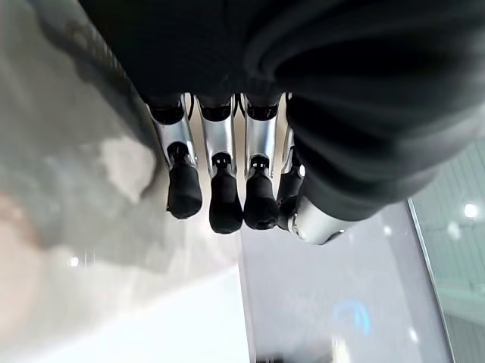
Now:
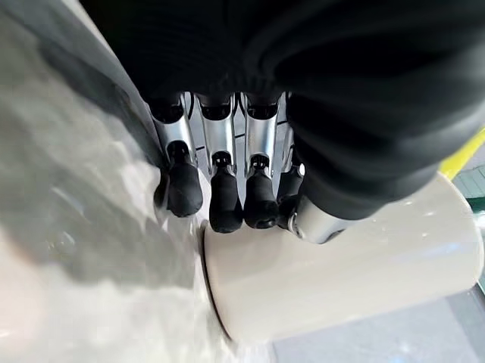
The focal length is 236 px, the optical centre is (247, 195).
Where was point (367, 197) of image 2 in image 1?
on the gripper
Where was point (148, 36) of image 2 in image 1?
on the gripper
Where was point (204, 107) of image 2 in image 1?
on the gripper
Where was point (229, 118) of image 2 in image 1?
on the gripper
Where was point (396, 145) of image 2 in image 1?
on the gripper
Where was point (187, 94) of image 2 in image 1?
on the gripper
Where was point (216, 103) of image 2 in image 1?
on the gripper
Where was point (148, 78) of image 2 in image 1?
on the gripper
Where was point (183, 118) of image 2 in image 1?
on the gripper
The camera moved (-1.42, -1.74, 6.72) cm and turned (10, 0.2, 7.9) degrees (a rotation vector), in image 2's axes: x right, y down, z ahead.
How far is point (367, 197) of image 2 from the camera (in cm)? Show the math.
Match in image 1: it moves with the camera, so can't triangulate
Depth by eye ≈ 7.1 cm
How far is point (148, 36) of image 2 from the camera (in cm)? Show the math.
Match in image 1: it moves with the camera, so can't triangulate
Depth by eye ≈ 6.0 cm
